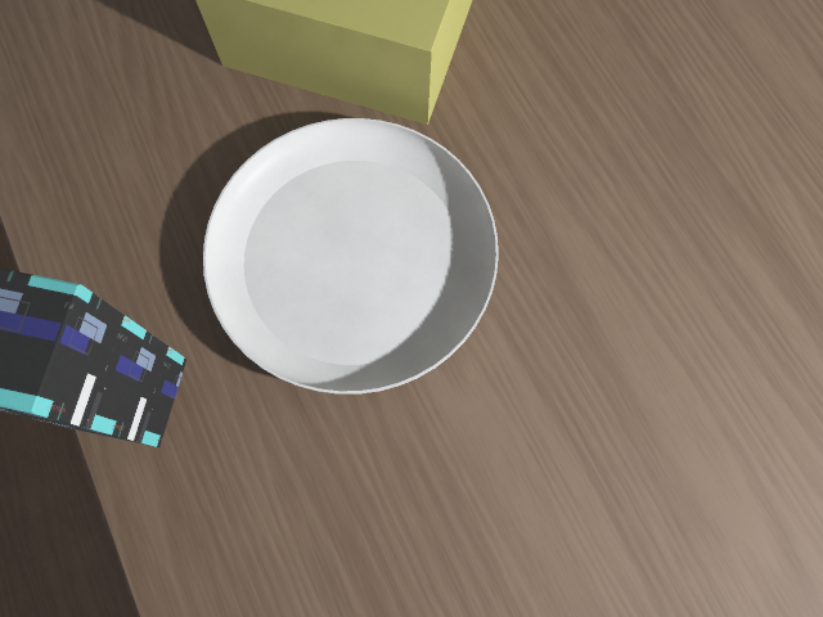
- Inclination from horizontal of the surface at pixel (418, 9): 0 degrees
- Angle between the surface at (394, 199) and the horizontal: 0 degrees
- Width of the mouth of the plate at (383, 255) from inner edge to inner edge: 156 millimetres
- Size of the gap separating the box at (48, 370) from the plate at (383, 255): 26 millimetres
